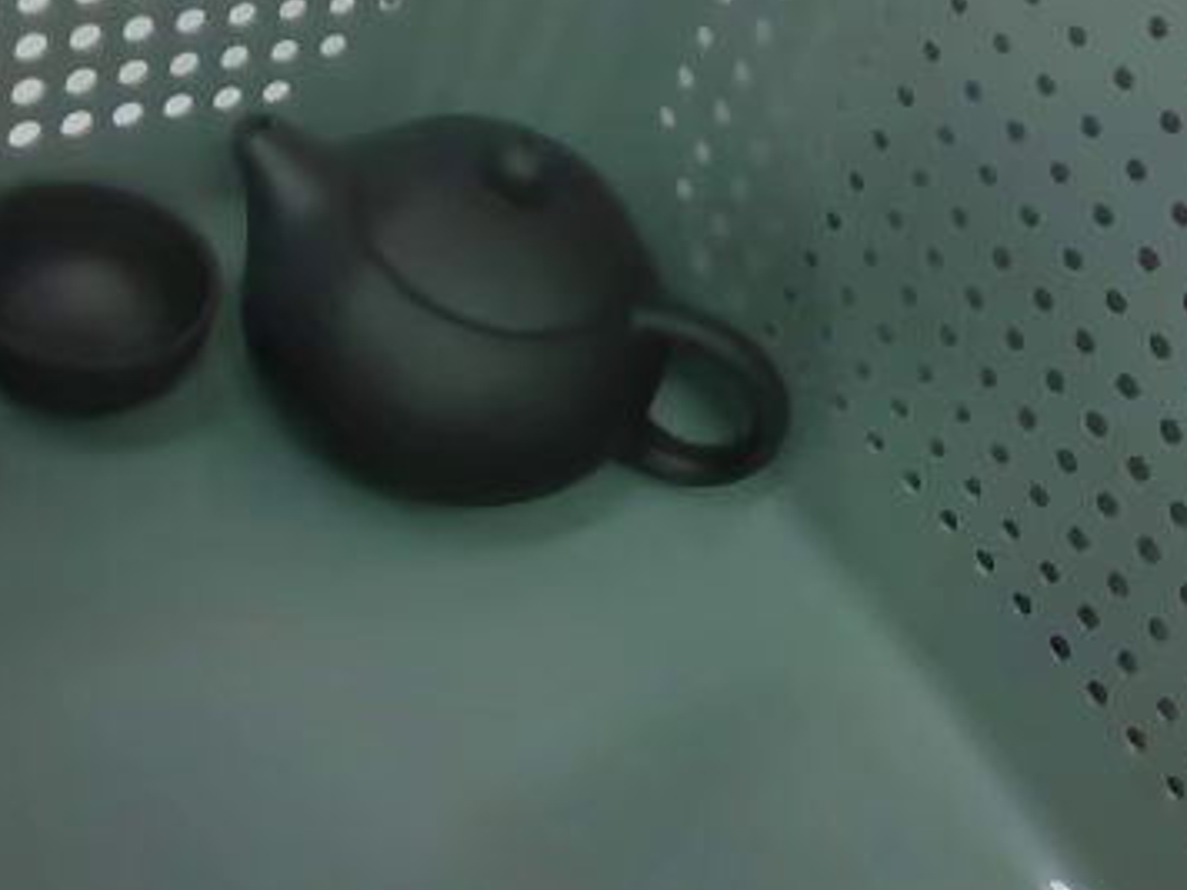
What depth does the camera see the black teapot located at (468, 351) at?
Options: 7 inches | 14 inches
14 inches
Jaw opening for the black teapot located at (468, 351)?
Options: 2 inches | 3 inches
3 inches
